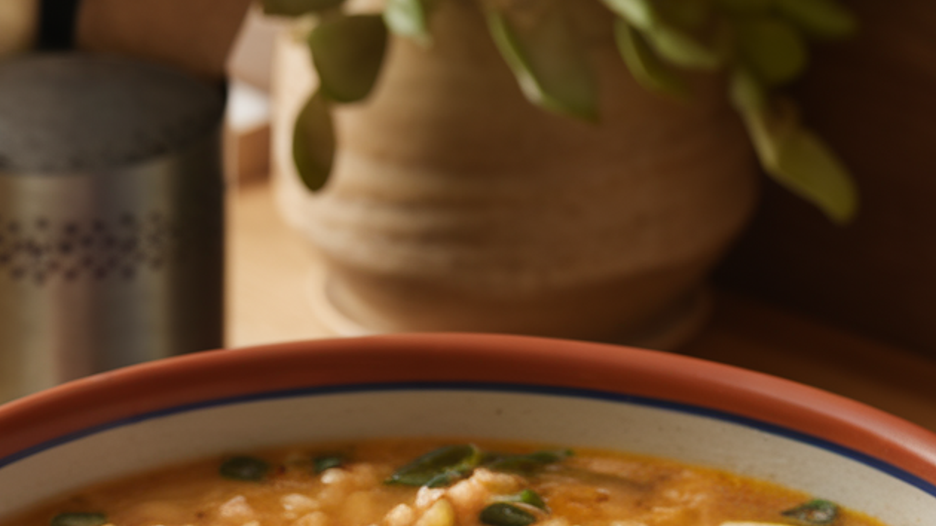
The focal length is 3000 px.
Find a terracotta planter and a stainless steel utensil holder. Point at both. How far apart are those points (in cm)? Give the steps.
Terracotta planter: at (517, 193), depth ≈ 58.8 cm
Stainless steel utensil holder: at (52, 242), depth ≈ 55.9 cm
Difference across the image ≈ 8.8 cm
Depth difference = 58.8 − 55.9 = 2.9 cm
Total distance = √(difference across the image² + depth difference²) = √(8.8² + 2.9²) = 9.3 cm
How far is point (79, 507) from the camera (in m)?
0.46
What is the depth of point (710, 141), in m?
0.60
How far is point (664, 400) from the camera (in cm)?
46.7
